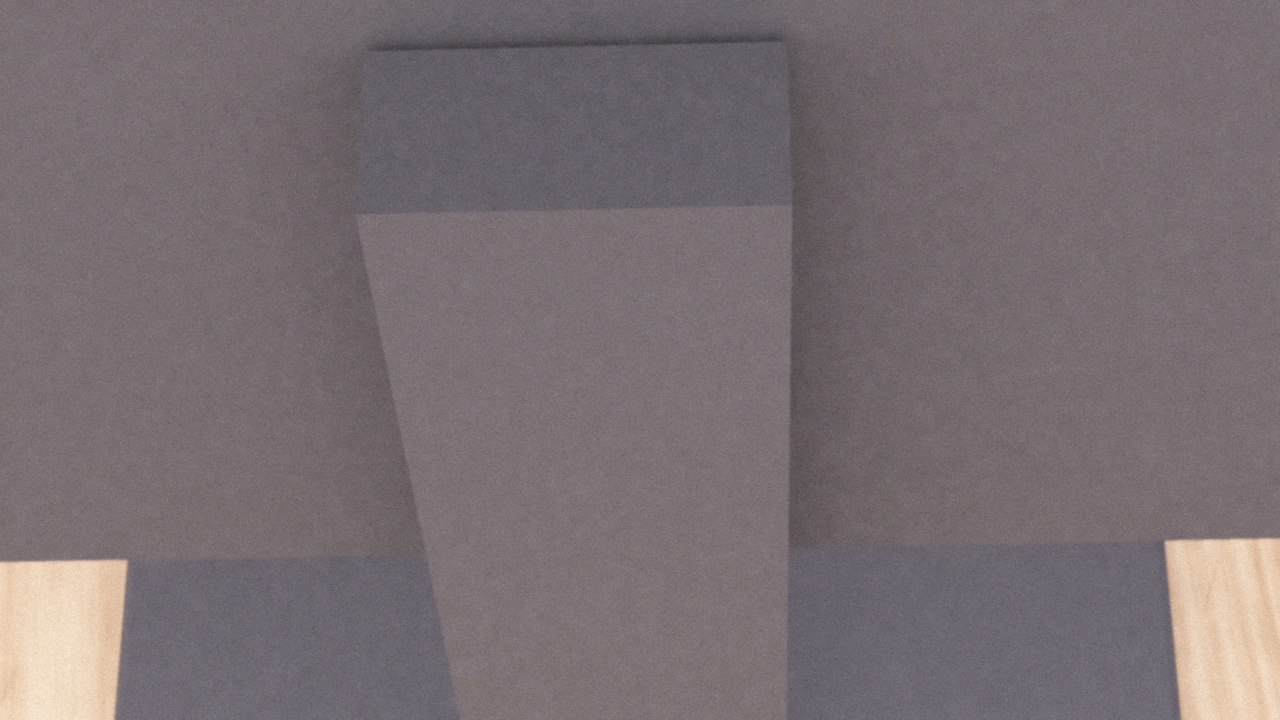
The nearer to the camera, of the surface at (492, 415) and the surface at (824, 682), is the surface at (492, 415).
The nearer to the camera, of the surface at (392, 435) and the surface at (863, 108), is the surface at (863, 108).
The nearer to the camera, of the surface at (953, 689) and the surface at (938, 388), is the surface at (938, 388).
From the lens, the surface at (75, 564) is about 27.5 inches away.
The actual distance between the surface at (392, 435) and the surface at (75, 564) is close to 8.0 inches.
